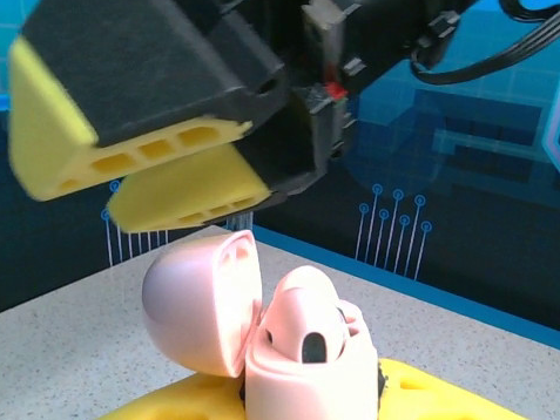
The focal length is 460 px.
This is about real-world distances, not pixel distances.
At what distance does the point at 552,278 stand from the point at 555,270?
1.4 centimetres

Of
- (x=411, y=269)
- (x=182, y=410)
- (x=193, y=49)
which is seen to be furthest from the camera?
(x=411, y=269)

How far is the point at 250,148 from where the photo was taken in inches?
7.29

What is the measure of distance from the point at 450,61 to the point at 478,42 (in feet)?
0.14

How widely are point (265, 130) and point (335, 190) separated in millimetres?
618

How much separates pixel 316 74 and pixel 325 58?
0.01 metres

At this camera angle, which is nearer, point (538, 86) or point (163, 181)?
point (163, 181)

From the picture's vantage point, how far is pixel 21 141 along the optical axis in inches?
4.76

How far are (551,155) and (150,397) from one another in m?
0.64

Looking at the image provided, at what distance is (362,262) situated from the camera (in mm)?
794

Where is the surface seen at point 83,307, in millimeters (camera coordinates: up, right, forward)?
(-128, -254, 605)

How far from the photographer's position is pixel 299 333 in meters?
0.07

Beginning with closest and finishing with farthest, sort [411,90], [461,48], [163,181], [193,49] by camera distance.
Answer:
[193,49], [163,181], [461,48], [411,90]

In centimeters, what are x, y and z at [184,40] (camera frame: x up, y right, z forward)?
(3.9, -2.2, 10.6)

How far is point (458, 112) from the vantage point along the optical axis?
25.28 inches

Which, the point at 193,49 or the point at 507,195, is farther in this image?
the point at 507,195

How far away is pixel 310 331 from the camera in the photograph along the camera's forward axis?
0.225 feet

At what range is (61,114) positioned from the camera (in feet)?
0.35

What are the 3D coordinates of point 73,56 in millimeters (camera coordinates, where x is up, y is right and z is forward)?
(36, -48, 109)

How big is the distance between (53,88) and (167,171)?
0.266 ft

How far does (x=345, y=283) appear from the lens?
0.71 meters

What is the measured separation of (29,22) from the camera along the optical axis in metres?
0.11

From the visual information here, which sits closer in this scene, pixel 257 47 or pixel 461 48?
pixel 257 47
